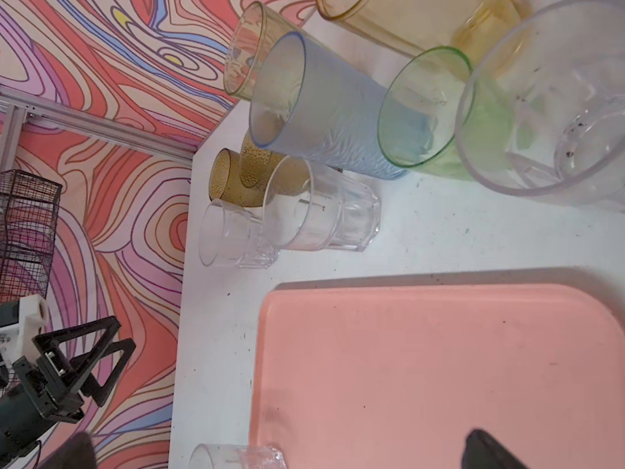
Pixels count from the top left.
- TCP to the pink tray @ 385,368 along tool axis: 185 millimeters
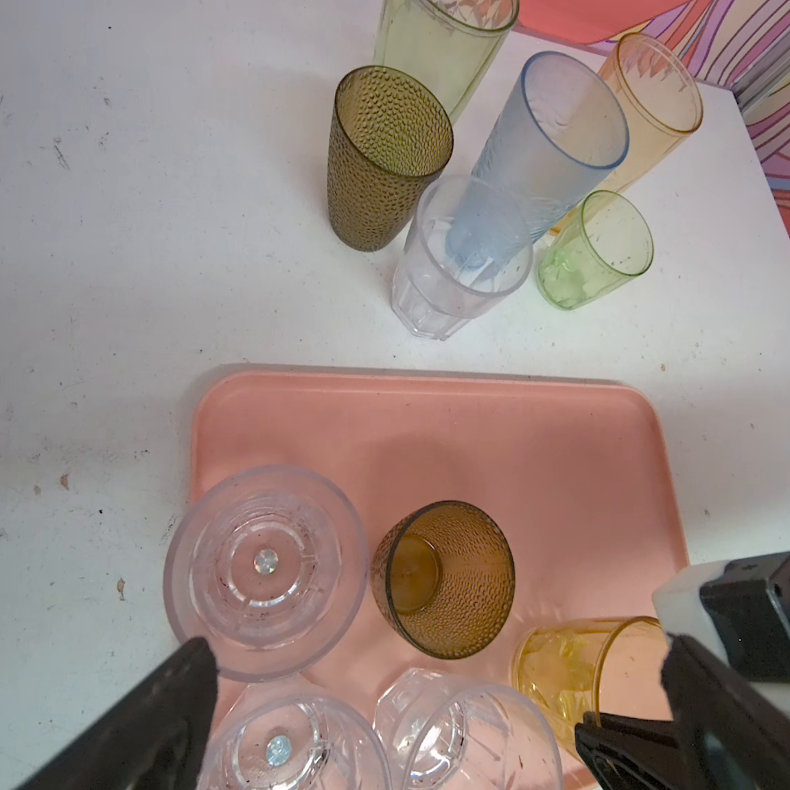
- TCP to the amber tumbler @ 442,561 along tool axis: 174 millimeters
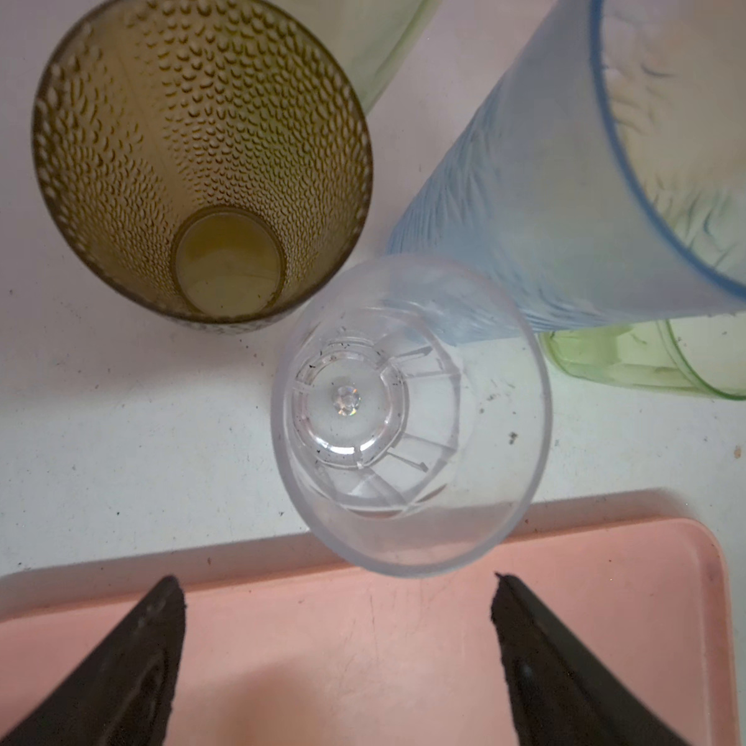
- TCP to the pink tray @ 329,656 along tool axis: 55 millimeters
